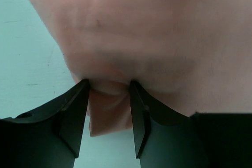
> How much lateral travel brings the tool tip in line with the pink shirt located at <160, 24>?
1.6 inches to the right to line up with the pink shirt located at <160, 24>.
> How far does the hand need to go straight ahead to be even with the pink shirt located at <160, 24>?
About 1.0 inches along the axis.
